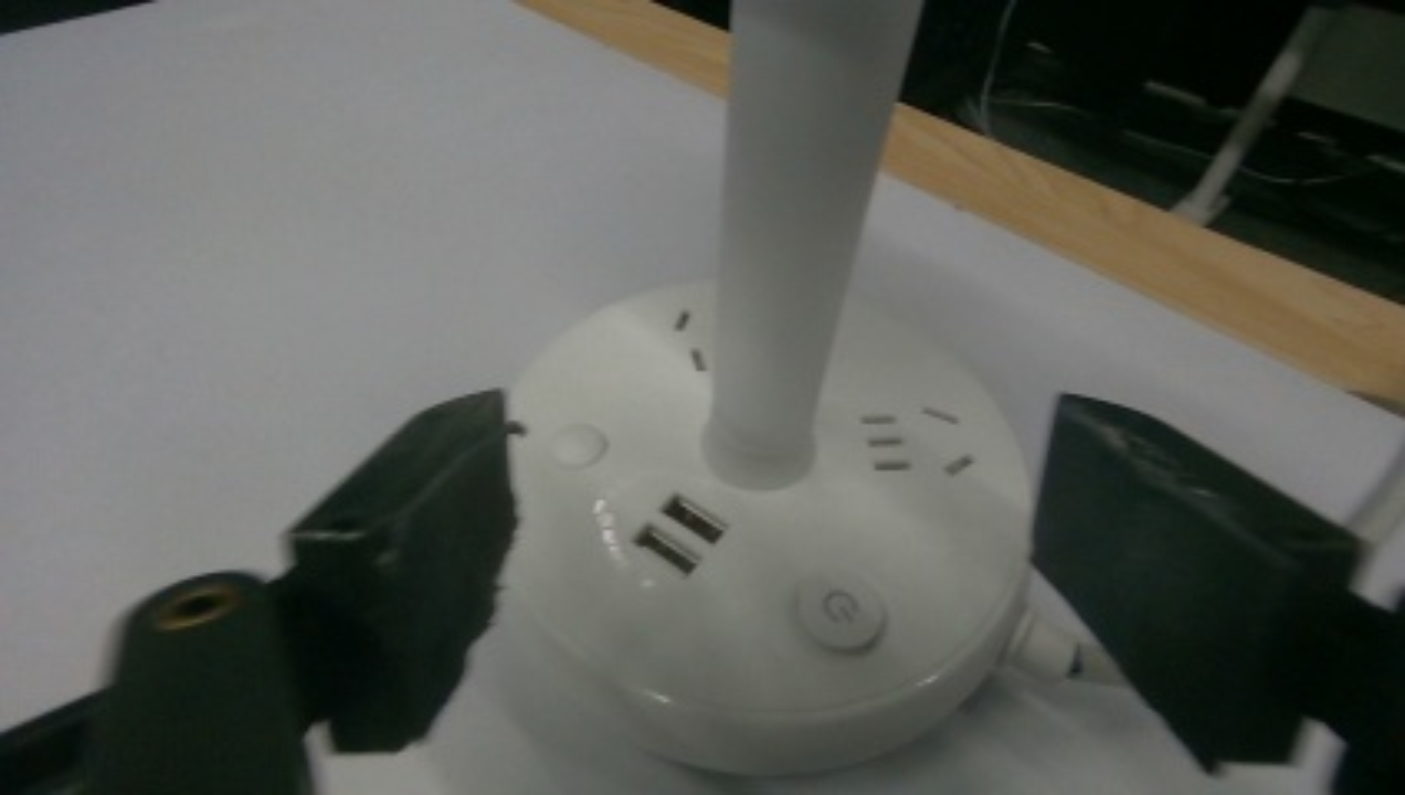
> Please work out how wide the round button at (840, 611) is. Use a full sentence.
A gripper closing on the round button at (840, 611) needs an opening of about 1.5 centimetres.
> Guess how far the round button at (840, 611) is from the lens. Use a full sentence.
From where the picture was taken, the round button at (840, 611) is about 12.8 centimetres away.
